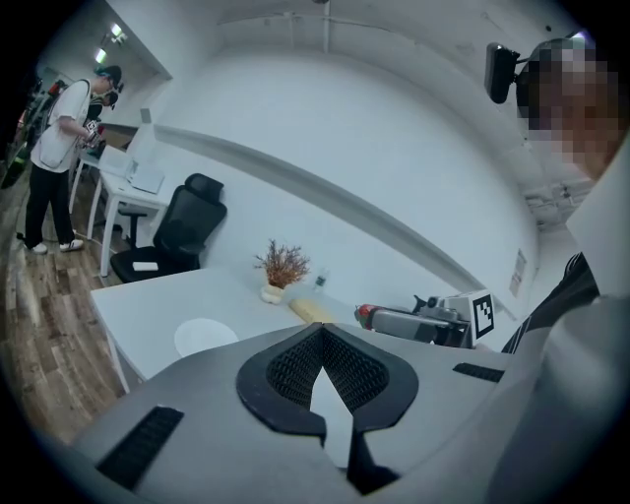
How far are the plate @ (207, 339) and point (338, 241) from each other (cm)? A rough figure will do. Answer: roughly 96 cm
How far are point (273, 236) and point (206, 299) from each other (cm)? A rough figure will do. Answer: roughly 74 cm
How far are point (323, 331) and point (288, 323) from each other (cm)? A rough figure will do. Answer: roughly 52 cm
How far are point (436, 240) and point (227, 252) from each other (cm)? A rough figure will do. Answer: roughly 162 cm
The plate @ (207, 339) — depth (cm)? A rough figure will do. Answer: roughly 27 cm
